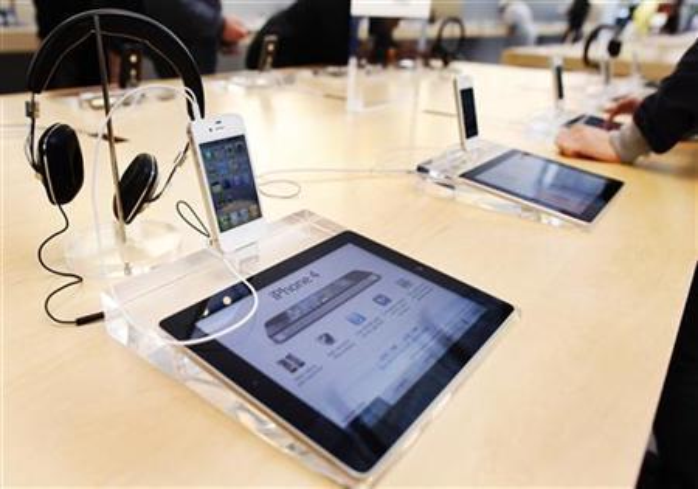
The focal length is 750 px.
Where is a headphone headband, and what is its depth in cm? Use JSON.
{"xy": [115, 30], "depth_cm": 68.2}
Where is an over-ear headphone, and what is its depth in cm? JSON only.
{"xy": [64, 137], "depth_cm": 67.5}
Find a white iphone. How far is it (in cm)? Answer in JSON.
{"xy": [227, 180], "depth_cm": 67.0}
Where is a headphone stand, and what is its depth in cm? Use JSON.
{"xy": [110, 131], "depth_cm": 72.8}
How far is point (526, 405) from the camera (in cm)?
57.4
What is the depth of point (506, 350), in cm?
63.2
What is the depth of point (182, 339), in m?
0.58
